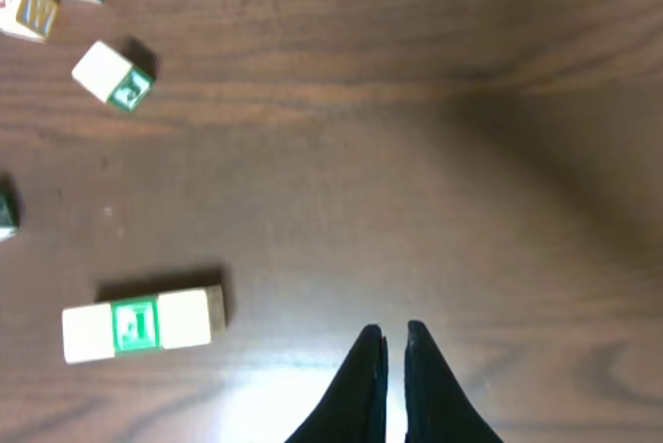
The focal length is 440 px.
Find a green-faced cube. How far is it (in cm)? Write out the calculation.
Pixel: (106, 74)
Endpoints: (98, 97), (126, 60)
Span in pixels = √((126 - 98)² + (97 - 60)²) = 46 px
Real span ≈ 3.1 cm
Depth = focal length × real span / span in pixels = 440 × 3.1 / 46 = 29.7 cm
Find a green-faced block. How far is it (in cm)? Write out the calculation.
Pixel: (130, 93)
Endpoints: (118, 106), (145, 73)
Span in pixels = √((145 - 118)² + (106 - 73)²) = 43 px
Real span ≈ 2.9 cm
Depth = focal length × real span / span in pixels = 440 × 2.9 / 43 = 29.7 cm
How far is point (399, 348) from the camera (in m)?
0.294
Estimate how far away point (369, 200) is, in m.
0.304
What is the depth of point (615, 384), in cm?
29.0
